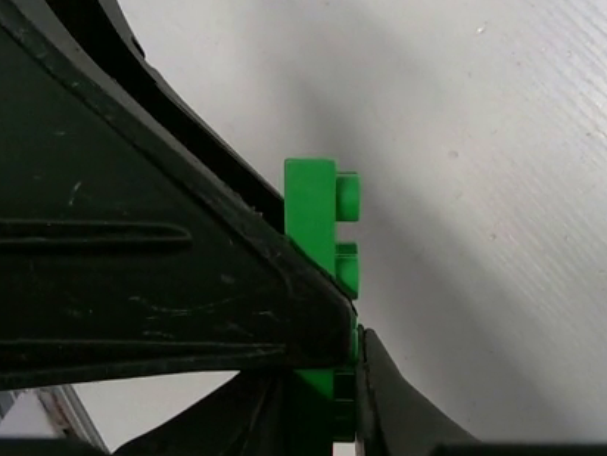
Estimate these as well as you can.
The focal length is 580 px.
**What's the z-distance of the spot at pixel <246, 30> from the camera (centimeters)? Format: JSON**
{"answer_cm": 32.6}

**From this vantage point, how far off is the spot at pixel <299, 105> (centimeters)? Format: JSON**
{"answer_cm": 30.5}

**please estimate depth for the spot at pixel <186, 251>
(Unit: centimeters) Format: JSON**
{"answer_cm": 10.4}

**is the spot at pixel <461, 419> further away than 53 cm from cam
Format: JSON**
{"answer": false}

